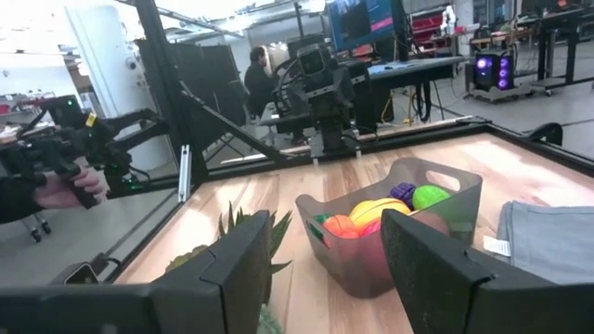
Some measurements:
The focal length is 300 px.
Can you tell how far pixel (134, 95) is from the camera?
~3.977 m
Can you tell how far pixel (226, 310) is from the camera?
~0.065 m
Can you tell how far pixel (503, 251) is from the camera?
~0.327 m
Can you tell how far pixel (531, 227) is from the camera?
~0.349 m
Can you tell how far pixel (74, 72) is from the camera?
~3.722 m
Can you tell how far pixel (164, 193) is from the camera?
~0.795 m
